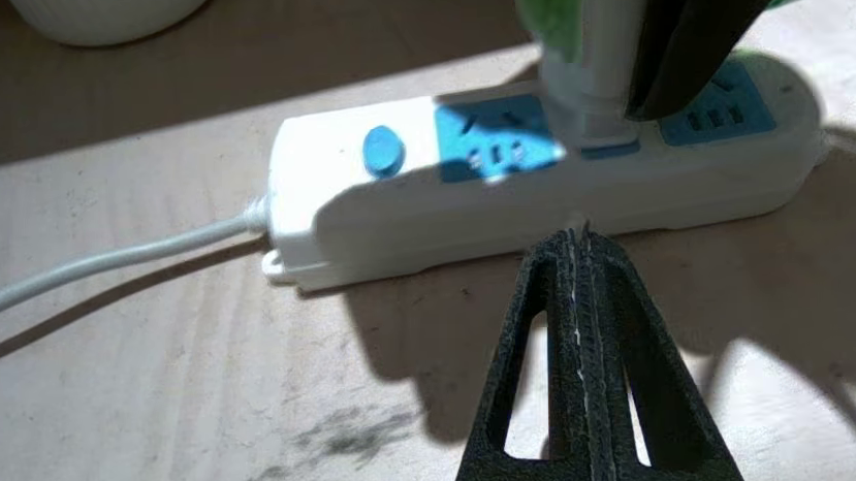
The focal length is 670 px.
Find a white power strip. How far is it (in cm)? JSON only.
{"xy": [420, 183], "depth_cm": 18.6}
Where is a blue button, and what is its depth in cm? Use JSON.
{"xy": [384, 149], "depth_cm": 19.1}
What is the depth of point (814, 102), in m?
0.190
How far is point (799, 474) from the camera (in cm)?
16.3
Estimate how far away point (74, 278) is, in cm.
20.8
